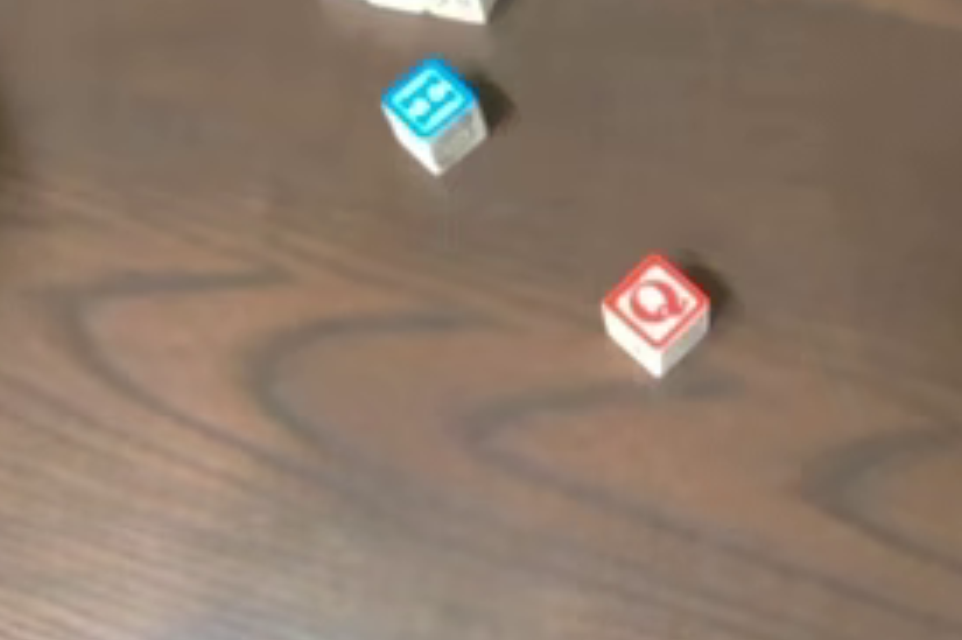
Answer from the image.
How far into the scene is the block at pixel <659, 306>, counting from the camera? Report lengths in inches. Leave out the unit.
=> 17.0
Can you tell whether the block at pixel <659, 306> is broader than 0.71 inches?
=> Yes.
